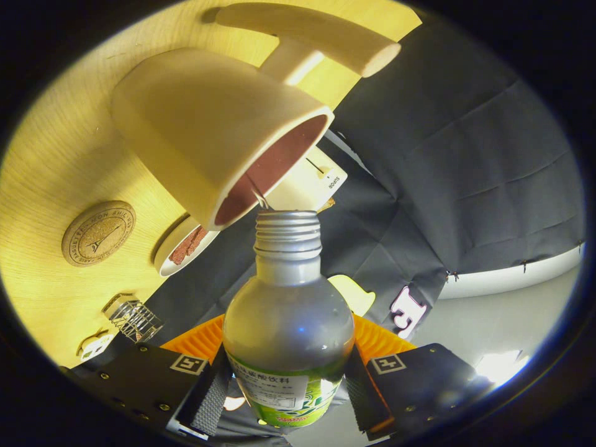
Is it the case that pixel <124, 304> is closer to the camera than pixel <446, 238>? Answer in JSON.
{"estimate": true}
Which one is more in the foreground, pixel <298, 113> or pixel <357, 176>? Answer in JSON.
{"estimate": "pixel <298, 113>"}
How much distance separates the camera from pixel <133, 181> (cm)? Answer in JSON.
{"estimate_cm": 13.1}
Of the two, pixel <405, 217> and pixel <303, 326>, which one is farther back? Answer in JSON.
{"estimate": "pixel <405, 217>"}
